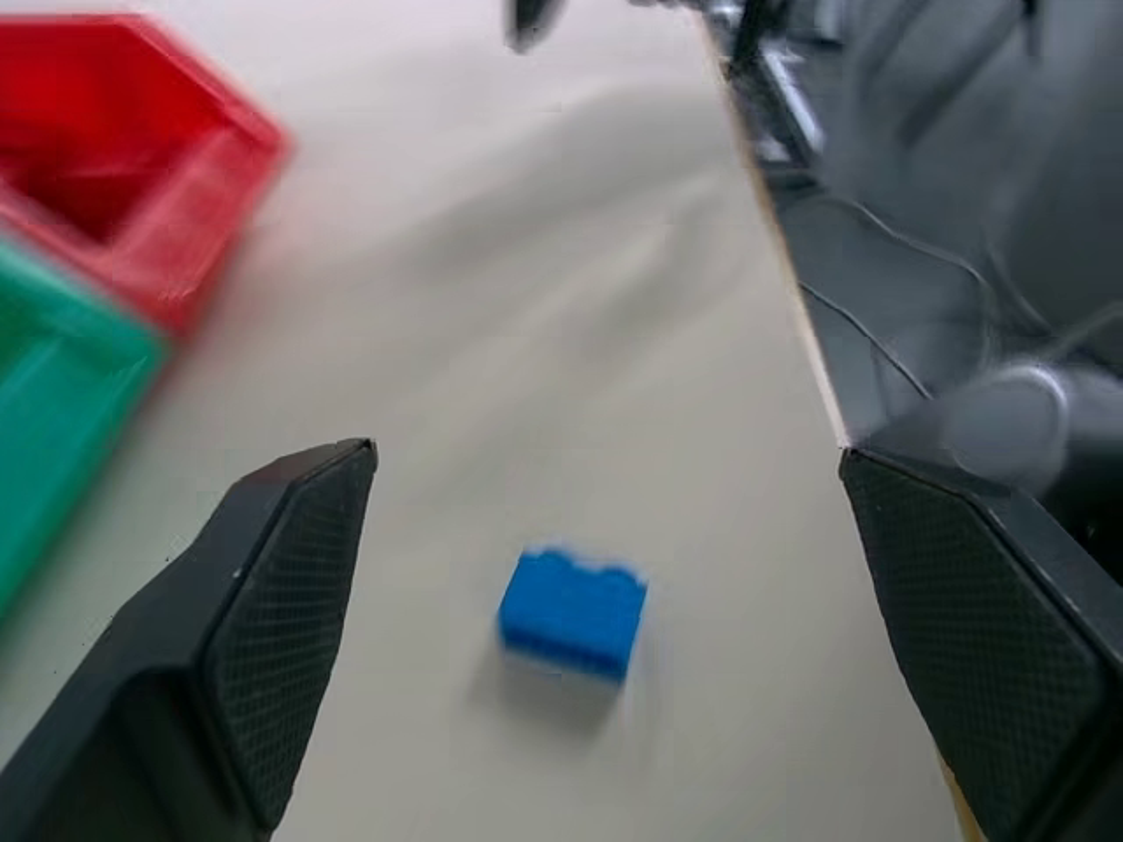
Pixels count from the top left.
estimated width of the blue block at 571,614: 32 millimeters
